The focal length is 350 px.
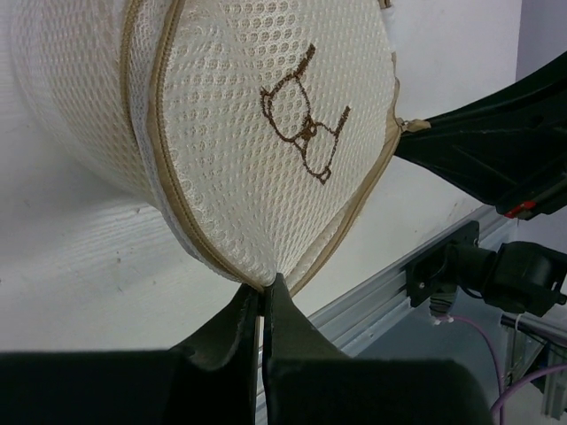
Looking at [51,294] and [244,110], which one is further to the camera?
[51,294]

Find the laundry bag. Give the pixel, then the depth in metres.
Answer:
(267, 116), 0.128 metres

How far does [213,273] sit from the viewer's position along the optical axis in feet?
0.937

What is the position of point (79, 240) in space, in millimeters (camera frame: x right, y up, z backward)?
(-134, -16, -218)

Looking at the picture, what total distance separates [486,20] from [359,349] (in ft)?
1.623

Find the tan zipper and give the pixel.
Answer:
(164,169)

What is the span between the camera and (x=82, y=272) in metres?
0.223

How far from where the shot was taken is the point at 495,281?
0.434 metres

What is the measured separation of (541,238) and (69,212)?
81.2 centimetres

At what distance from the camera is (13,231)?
0.644ft

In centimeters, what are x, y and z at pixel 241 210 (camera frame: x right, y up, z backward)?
(-1.7, 0.2, -12.3)

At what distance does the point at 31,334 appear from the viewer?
211 millimetres

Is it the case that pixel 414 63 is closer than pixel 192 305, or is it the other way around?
pixel 192 305

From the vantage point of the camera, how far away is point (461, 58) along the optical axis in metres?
0.468

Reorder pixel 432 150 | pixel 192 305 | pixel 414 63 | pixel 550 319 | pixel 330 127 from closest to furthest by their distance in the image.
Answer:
pixel 330 127, pixel 432 150, pixel 192 305, pixel 414 63, pixel 550 319

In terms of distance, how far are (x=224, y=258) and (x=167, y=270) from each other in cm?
16.4

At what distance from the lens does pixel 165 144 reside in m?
0.104

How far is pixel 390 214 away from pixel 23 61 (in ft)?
1.225

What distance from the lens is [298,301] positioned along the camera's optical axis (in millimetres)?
355
